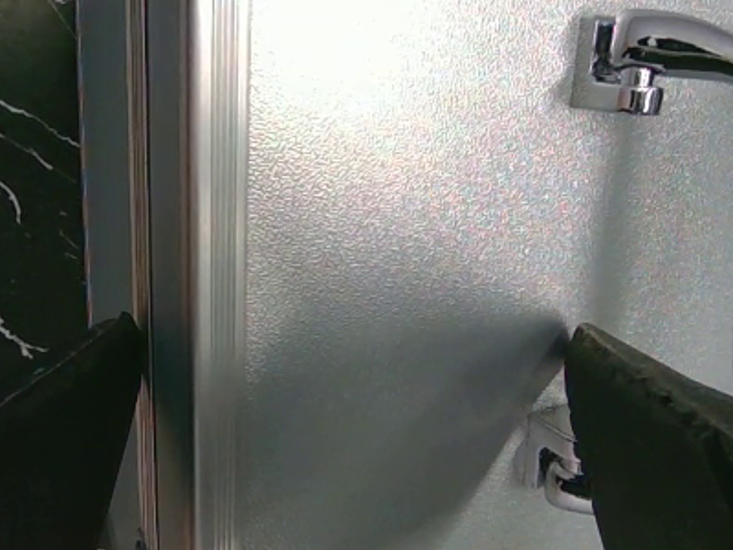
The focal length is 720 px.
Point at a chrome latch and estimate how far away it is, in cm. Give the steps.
Location: (556, 472)
Edge pixels: (537, 412), (563, 508)
Apparent span = sqrt((563 - 537)^2 + (508 - 412)^2) = 99 px
True span ≈ 2.0 cm
Depth = focal length * true span / apparent span = 720 * 2.0 / 99 = 14.5 cm
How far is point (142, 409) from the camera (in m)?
0.146
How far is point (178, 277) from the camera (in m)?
0.117
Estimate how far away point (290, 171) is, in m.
0.114
